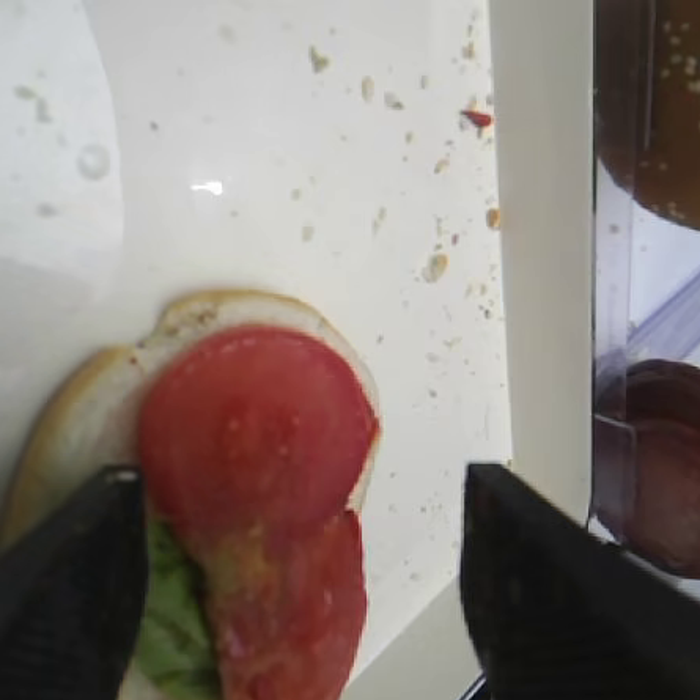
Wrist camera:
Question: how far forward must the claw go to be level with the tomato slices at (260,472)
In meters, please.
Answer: 0.023 m

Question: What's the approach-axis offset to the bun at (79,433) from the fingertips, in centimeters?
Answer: 1.6 cm

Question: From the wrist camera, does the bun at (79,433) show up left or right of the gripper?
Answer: left

